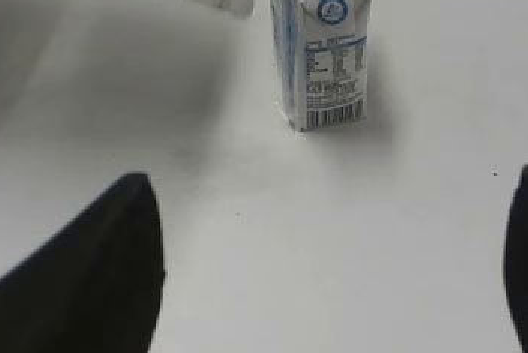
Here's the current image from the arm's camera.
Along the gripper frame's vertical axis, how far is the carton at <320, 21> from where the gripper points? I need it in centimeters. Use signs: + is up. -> -3.8
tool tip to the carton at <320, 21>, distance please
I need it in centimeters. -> 20.7
